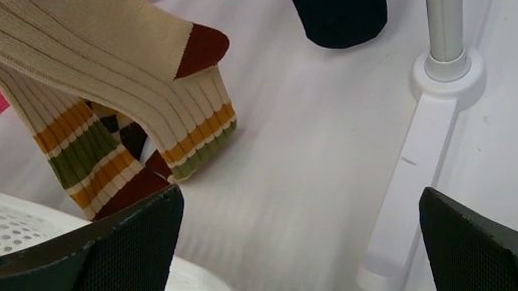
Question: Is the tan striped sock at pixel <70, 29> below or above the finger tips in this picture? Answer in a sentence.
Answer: The tan striped sock at pixel <70, 29> appears above the finger tips in the picture.

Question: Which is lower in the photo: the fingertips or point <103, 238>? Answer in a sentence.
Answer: Point <103, 238> is lower in the photo.

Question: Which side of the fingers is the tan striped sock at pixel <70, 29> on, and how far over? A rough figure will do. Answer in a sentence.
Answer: The lateral move that lines the hand up with the tan striped sock at pixel <70, 29> is 12 cm left.

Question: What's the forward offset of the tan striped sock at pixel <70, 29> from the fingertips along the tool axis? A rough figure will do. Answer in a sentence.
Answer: Looking down the gripper's axis, the fingertips are behind the tan striped sock at pixel <70, 29> by 9 cm.

